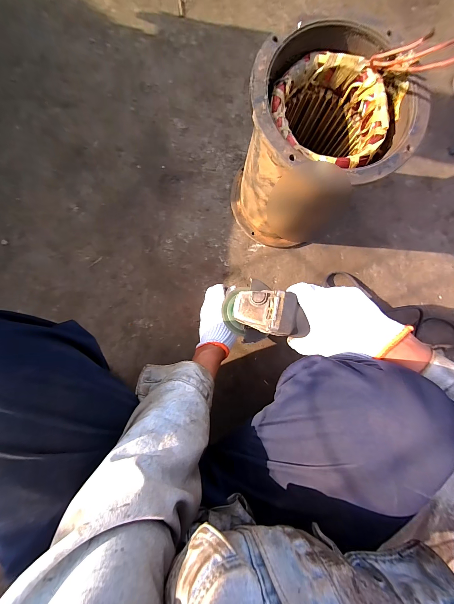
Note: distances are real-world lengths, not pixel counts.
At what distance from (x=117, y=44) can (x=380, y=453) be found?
0.952 m

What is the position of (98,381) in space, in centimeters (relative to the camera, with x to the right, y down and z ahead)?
(-15.7, 9.8, 30.4)

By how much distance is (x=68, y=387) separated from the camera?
26.8 cm

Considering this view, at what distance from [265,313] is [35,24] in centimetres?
86.1

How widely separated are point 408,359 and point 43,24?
1.013m

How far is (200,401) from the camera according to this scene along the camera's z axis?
1.158 feet

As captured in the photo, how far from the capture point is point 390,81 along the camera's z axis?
37.1 centimetres

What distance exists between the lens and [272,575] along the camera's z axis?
182 millimetres

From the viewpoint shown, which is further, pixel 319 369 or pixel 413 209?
pixel 413 209

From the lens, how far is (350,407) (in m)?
0.236

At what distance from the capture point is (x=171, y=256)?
0.608 m

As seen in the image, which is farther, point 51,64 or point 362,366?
point 51,64

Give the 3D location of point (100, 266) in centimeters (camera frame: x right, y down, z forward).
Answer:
(-29.6, -8.3, 58.0)

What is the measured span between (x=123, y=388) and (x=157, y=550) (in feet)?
0.577

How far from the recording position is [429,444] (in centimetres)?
20.6

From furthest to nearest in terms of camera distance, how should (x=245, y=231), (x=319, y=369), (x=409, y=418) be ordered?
(x=245, y=231), (x=319, y=369), (x=409, y=418)

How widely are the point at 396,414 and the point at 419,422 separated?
0.017 m

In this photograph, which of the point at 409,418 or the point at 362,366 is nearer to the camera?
the point at 409,418

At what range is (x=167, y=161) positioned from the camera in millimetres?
624

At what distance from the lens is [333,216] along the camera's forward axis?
24.80 inches

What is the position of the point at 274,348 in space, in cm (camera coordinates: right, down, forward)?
(11.7, 11.3, 61.0)

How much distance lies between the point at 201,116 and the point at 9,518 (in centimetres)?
79.6

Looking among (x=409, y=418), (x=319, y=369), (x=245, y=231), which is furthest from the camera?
(x=245, y=231)
